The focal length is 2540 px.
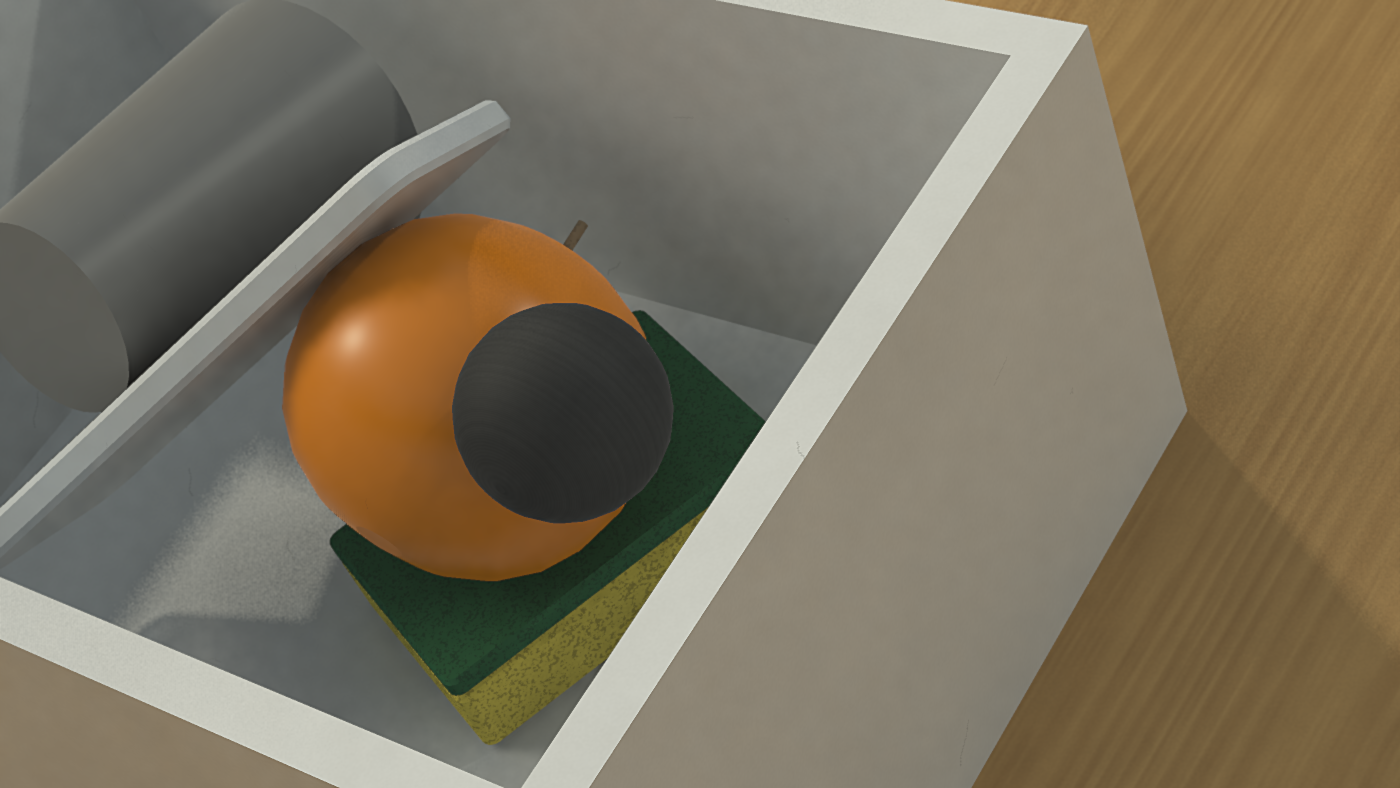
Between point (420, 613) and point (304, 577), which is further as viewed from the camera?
point (304, 577)

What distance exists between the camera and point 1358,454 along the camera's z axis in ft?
1.83

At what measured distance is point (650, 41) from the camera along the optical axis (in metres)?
0.56

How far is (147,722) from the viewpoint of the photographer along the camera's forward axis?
466mm

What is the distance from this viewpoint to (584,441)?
18.61 inches

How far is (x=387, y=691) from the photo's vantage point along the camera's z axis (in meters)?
0.59

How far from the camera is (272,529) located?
0.64 meters

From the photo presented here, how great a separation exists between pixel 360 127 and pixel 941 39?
0.14 meters

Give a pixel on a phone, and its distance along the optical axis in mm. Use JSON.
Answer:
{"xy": [242, 327], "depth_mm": 526}

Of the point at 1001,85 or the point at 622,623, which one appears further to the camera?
the point at 622,623

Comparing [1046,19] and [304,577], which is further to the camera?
[304,577]

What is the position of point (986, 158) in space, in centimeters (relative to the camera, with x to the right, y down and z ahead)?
(5.4, -4.4, 47.9)

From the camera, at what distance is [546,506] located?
1.578ft

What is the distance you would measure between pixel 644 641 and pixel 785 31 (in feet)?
0.51

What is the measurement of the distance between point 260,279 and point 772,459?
0.431 feet

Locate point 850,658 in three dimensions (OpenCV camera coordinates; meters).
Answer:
(0.028, 0.050, 0.476)

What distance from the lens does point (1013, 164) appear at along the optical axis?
1.582 feet

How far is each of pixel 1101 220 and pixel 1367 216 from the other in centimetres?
11.1
